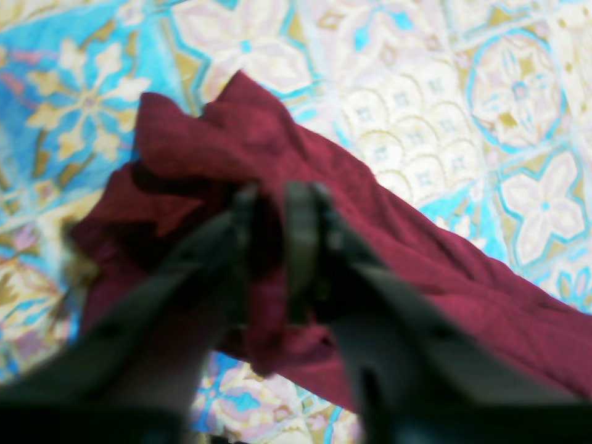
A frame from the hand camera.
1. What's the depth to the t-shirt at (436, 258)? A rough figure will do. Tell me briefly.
Looks like 22 centimeters.
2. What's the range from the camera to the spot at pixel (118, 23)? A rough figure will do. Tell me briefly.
The camera is 17 centimeters from the spot at pixel (118, 23).
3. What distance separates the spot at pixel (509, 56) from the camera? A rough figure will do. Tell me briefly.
The camera is 24 centimeters from the spot at pixel (509, 56).
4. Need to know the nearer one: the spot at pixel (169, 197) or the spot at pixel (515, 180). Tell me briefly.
The spot at pixel (169, 197) is closer.
